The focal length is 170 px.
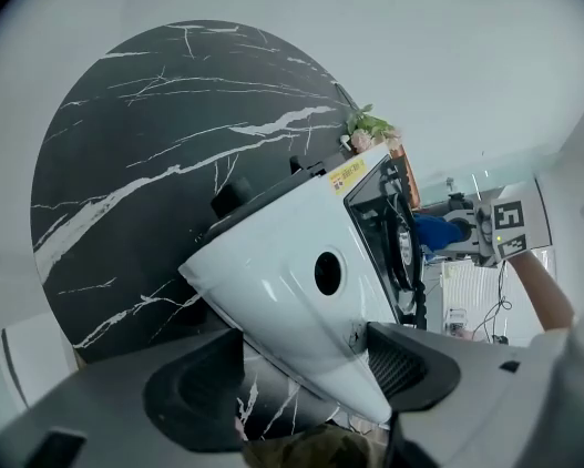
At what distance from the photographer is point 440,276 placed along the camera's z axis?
157.7 centimetres

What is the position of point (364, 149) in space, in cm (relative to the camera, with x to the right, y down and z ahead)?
(15.8, -19.2, 33.7)

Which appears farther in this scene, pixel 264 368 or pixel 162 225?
pixel 264 368

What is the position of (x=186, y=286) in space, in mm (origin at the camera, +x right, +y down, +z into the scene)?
(-77, 37, 109)

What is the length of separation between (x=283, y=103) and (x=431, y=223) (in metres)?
0.33

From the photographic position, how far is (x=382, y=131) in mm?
320

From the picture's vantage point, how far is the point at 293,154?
0.712 ft

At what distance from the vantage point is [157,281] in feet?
0.31

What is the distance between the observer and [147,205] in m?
0.10

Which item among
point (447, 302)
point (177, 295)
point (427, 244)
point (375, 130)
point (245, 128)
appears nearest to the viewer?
point (177, 295)

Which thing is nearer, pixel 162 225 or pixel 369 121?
pixel 162 225

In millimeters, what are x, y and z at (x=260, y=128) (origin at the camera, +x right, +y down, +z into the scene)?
(-39, -130, 188)

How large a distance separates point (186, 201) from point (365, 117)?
1.393ft

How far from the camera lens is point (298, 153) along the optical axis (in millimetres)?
225

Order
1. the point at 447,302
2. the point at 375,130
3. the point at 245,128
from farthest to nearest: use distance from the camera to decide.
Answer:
the point at 447,302, the point at 375,130, the point at 245,128

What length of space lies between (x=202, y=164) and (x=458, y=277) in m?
2.80

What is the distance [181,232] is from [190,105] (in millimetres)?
128

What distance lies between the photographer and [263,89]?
204 mm

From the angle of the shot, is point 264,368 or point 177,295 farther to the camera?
point 264,368

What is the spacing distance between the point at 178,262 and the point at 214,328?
61 millimetres

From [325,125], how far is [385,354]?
0.36 meters

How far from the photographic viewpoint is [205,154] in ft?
0.45

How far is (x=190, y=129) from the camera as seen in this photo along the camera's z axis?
0.13 metres
